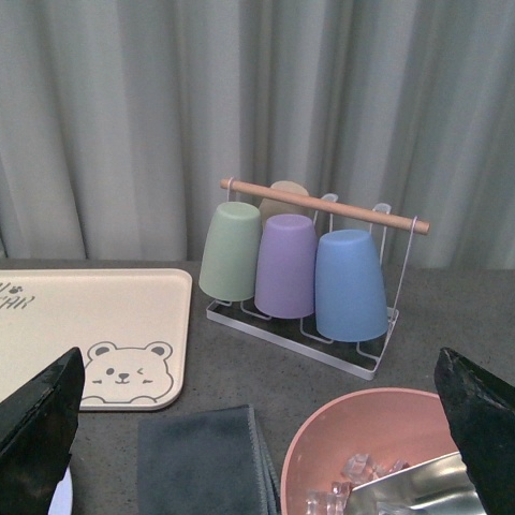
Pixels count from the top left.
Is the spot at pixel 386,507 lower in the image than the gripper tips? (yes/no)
yes
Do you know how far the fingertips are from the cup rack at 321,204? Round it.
42 centimeters
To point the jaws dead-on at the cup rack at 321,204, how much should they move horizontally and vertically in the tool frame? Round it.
right 11 centimeters, then down 12 centimeters
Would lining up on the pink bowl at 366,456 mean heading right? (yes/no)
yes
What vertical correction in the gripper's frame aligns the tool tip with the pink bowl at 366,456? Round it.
down 25 centimeters
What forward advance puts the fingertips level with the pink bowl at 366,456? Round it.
15 centimeters
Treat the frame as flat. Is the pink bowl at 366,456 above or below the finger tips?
below
